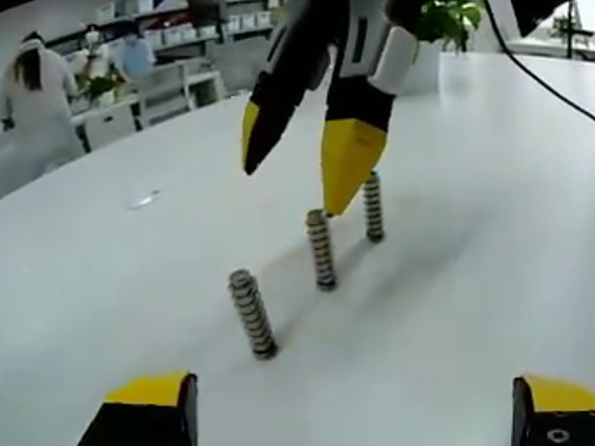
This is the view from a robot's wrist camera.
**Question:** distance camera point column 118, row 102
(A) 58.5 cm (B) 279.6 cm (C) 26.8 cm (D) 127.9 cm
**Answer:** B

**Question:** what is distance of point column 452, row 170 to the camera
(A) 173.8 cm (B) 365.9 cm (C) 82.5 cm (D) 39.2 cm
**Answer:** D

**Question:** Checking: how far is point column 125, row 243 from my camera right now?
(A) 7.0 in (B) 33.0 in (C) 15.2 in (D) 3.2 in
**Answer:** C

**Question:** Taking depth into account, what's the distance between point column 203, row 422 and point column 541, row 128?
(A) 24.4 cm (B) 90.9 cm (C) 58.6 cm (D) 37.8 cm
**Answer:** C

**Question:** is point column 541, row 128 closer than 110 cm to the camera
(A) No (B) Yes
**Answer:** B

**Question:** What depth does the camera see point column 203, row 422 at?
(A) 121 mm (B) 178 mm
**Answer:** B

